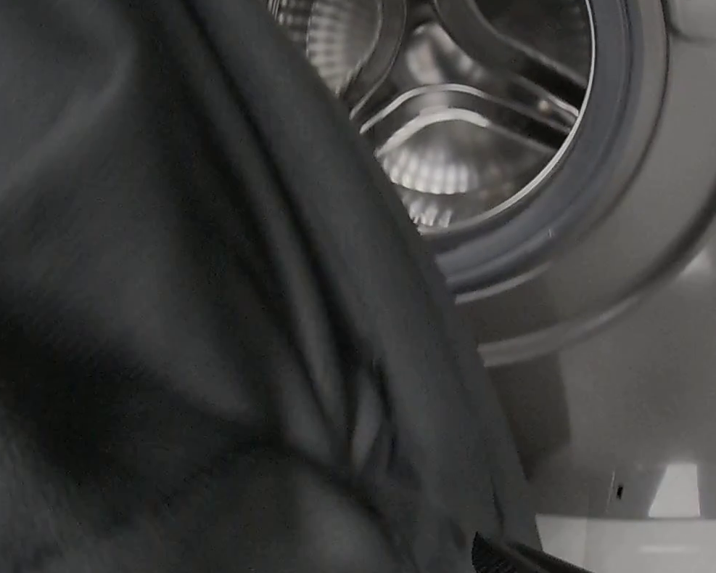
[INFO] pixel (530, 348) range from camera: 0.266m
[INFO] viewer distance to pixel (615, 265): 0.218m
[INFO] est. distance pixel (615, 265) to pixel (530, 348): 0.083m
